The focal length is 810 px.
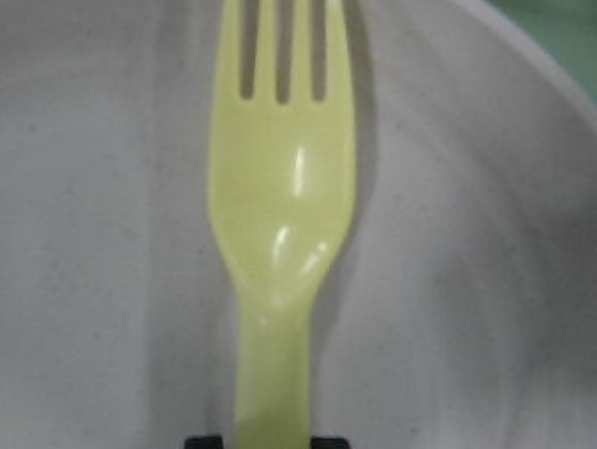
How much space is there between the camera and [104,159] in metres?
0.148

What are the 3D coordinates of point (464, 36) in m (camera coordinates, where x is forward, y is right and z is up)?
(0.133, 0.026, 0.030)

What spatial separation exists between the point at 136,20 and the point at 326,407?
0.083 metres

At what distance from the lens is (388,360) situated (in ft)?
0.535

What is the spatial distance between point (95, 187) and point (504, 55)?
7.5 cm

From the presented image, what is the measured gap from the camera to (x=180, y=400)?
6.29 inches

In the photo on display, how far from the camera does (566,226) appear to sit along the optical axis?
14.9 centimetres

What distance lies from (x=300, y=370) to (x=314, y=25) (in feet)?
0.206

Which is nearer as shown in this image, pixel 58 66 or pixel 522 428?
pixel 58 66

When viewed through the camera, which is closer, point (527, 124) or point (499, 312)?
point (527, 124)

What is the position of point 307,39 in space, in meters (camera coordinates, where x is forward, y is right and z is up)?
(0.142, 0.002, 0.032)

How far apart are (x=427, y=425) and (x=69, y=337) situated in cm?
7.3

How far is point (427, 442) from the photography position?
16.8 cm

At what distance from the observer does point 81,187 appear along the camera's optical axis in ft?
0.488

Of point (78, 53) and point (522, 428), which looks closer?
point (78, 53)

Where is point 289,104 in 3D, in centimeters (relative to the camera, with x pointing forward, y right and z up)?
(14.5, -0.2, 2.1)

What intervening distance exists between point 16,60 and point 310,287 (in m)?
0.067

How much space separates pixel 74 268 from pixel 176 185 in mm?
25

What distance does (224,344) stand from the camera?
0.159 metres

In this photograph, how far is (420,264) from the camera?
0.522 feet

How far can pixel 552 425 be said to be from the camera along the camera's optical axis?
169 millimetres
